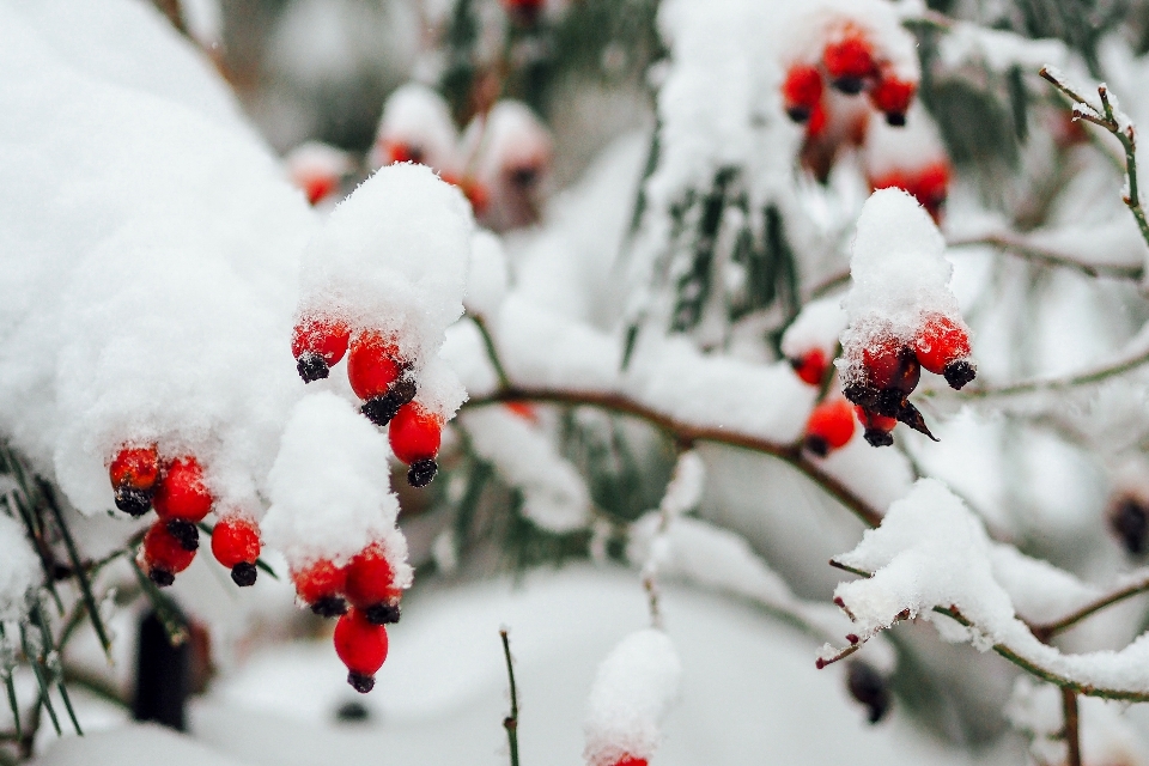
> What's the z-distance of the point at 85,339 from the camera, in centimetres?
33.1 centimetres.
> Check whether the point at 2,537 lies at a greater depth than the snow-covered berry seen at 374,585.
Yes.
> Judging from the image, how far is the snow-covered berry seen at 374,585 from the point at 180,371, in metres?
0.085 metres.
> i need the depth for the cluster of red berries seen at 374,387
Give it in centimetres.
28.3 centimetres.
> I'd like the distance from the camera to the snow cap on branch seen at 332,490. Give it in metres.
0.274 metres.
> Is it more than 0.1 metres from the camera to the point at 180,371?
Yes.
